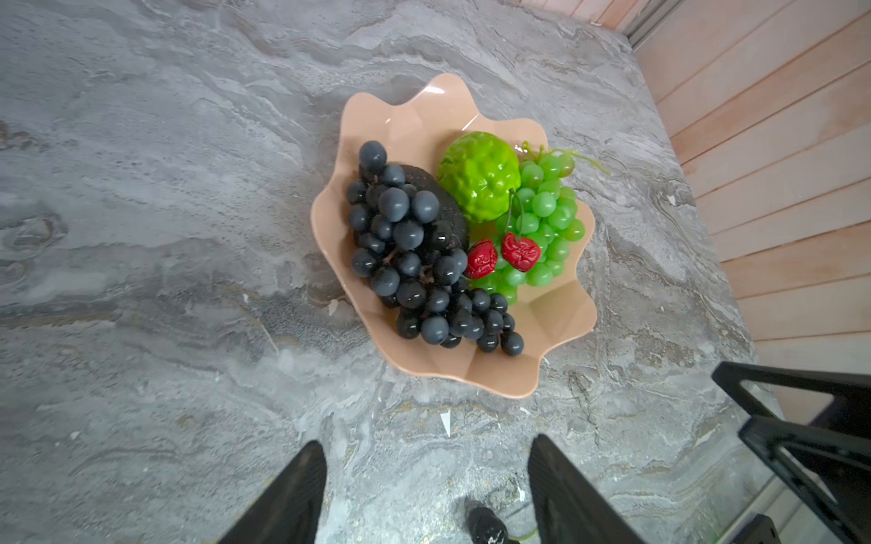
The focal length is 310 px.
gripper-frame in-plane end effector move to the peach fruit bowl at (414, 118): left by 0.8 centimetres, then up by 8.6 centimetres
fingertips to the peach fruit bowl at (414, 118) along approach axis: 23.6 centimetres
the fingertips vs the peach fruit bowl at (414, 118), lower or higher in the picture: lower
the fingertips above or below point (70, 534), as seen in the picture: above
